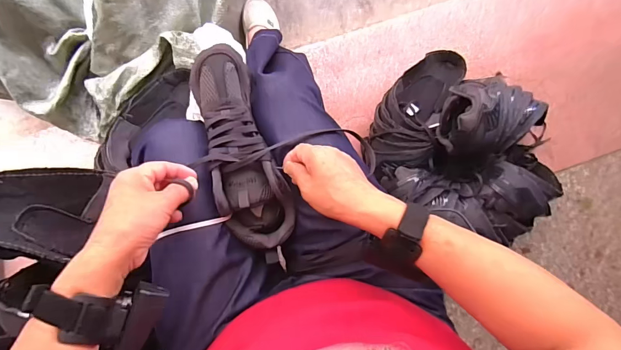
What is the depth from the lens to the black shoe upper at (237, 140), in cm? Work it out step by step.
Edge pixels: (200, 53), (271, 249)
Real span across the view ≈ 25.2 cm
Span in the image = √((271 − 200)² + (249 − 53)²) = 208 px
Focal length ≈ 360 px
Depth = focal length × real span ÷ span in the image = 360 × 25.2 ÷ 208 = 43.6 cm
